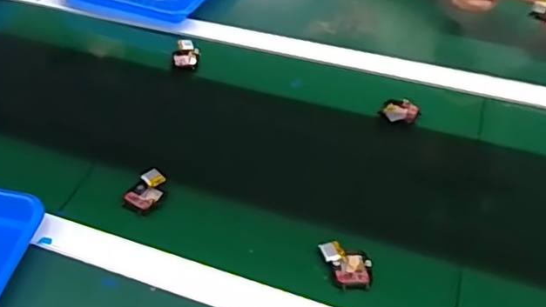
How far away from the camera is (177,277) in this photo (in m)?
0.561

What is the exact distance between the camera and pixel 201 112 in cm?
81.3

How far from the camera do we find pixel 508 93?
2.640ft

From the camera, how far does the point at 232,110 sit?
82.6 centimetres

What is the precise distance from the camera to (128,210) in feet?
1.946

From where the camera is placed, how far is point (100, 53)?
134.3 centimetres

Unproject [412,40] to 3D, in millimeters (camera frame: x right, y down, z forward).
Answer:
(209, -173, 959)

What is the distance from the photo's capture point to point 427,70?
0.820 m

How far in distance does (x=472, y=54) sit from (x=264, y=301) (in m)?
0.570

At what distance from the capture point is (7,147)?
0.990 m

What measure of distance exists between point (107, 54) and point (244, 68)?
0.659 meters

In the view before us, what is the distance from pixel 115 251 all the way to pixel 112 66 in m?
0.914

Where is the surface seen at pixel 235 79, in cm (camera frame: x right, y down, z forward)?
(-5.7, -10.1, 80.8)

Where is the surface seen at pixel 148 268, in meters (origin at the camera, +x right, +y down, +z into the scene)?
(-0.128, 0.117, 0.562)

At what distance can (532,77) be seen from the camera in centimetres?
89.8
